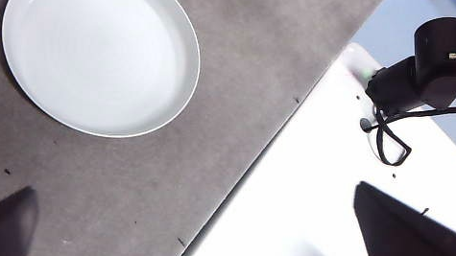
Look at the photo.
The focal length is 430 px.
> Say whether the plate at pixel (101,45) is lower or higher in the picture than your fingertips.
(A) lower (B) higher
B
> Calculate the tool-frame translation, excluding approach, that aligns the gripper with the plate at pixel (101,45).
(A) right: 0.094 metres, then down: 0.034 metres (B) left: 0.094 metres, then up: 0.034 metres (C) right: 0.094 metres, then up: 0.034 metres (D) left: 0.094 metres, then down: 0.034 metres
D
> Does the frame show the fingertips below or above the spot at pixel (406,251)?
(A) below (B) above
B
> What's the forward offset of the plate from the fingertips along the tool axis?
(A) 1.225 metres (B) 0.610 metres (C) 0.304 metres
C
